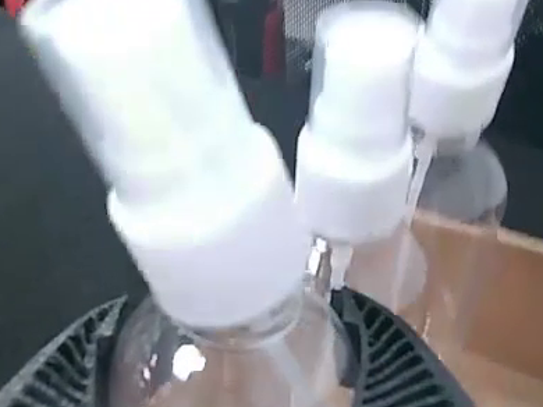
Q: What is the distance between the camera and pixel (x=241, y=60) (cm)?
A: 60.8 cm.
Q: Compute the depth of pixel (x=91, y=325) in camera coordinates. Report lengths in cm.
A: 11.1 cm.
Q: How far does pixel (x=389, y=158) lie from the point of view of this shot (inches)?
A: 4.7 in.
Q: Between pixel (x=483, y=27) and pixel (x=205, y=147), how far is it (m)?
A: 0.075 m.
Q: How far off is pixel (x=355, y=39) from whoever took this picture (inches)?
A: 4.4 in.
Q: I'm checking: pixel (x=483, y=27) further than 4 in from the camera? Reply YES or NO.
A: YES.
